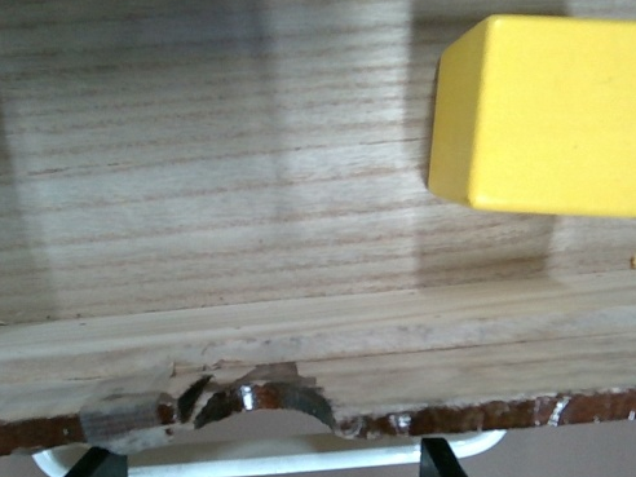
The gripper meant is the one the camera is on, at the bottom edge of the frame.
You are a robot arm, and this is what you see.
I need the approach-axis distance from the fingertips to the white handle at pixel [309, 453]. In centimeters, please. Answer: 0.9 cm
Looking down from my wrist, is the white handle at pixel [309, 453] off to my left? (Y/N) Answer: N
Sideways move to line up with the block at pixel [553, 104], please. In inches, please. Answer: Right by 3.0 in
